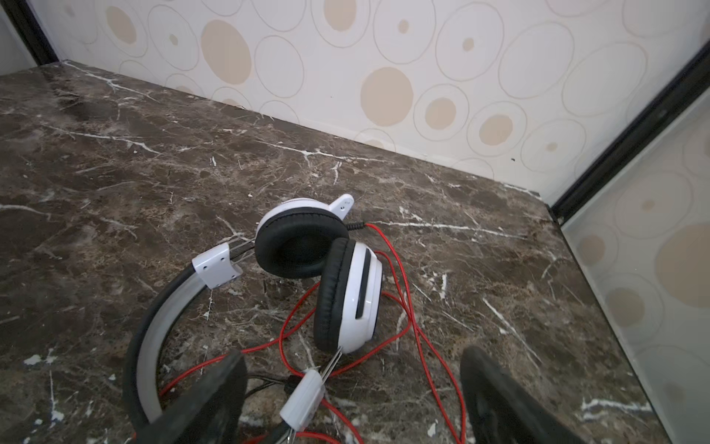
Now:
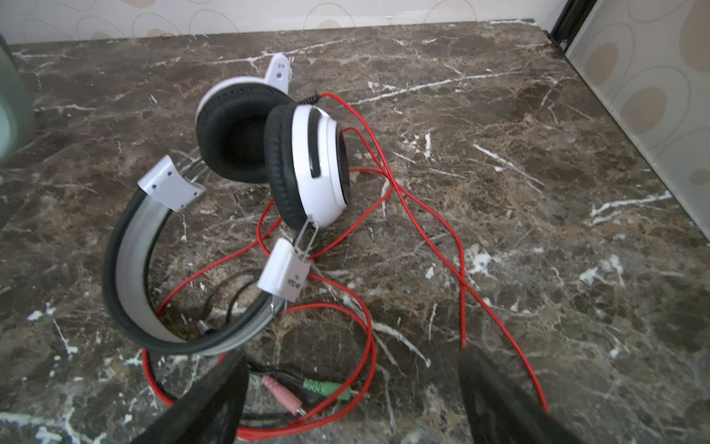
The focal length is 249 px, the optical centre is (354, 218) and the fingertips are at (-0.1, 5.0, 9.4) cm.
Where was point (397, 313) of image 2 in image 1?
out of view
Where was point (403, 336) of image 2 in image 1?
out of view
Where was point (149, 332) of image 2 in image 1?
[150, 420]
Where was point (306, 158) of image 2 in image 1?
[355, 300]
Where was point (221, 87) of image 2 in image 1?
[294, 206]
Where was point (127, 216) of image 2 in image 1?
[169, 290]
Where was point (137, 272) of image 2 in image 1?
[156, 345]
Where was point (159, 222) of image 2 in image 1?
[191, 296]
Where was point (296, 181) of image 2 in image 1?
[341, 318]
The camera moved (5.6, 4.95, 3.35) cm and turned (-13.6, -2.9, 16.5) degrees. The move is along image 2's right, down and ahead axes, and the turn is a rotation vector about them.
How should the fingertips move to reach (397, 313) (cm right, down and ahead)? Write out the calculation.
Same point in image 1: out of view, so can't triangulate
Estimated depth ≈ 20.7 cm
Right of the camera ≈ 3.6 cm
Down from the camera ≈ 7.4 cm
From the fingertips = (right, down, depth) - fingertips = (3.6, 7.4, 20.7) - (-0.1, 5.0, 9.4) = (3.7, 2.4, 11.3) cm
Between the fingers? no
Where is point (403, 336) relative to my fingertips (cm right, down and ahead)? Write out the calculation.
Same point in image 1: out of view, so can't triangulate
Estimated depth ≈ 19.8 cm
Right of the camera ≈ 3.9 cm
Down from the camera ≈ 8.8 cm
From the fingertips = (right, down, depth) - fingertips = (3.9, 8.8, 19.8) - (-0.1, 5.0, 9.4) = (4.0, 3.8, 10.4) cm
Between the fingers? no
